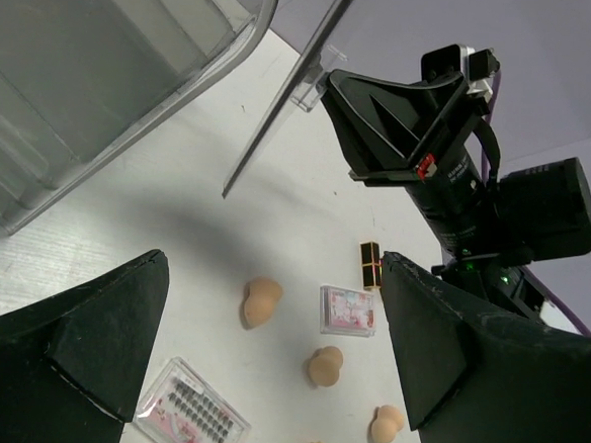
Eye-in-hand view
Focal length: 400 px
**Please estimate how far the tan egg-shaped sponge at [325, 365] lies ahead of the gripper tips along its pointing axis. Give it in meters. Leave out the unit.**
0.086

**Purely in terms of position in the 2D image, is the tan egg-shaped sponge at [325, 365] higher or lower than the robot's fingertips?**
lower

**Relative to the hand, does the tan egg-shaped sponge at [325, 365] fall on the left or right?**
right

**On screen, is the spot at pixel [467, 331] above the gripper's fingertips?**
no

